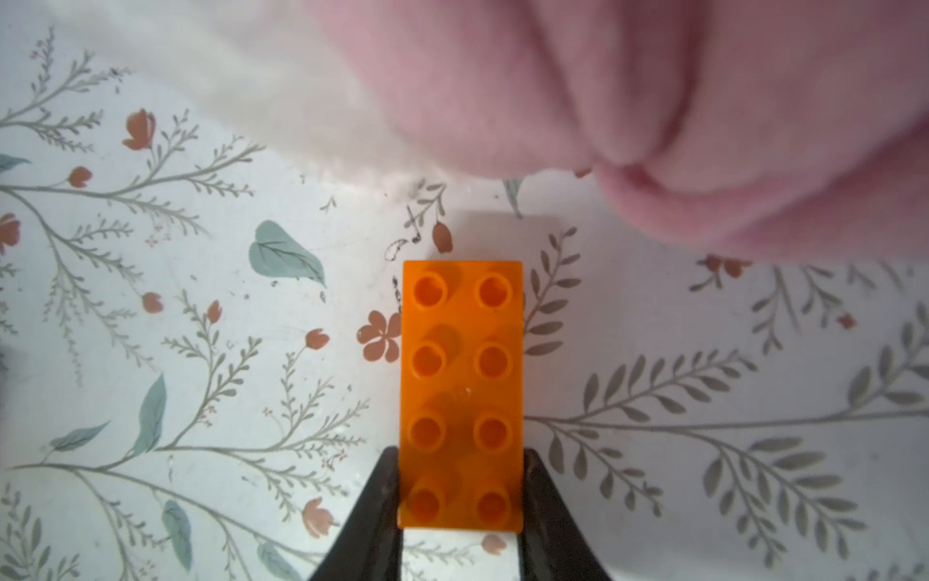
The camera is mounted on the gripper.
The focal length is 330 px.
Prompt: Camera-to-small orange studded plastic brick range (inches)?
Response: 3.4in

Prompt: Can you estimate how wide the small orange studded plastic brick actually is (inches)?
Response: 1.2in

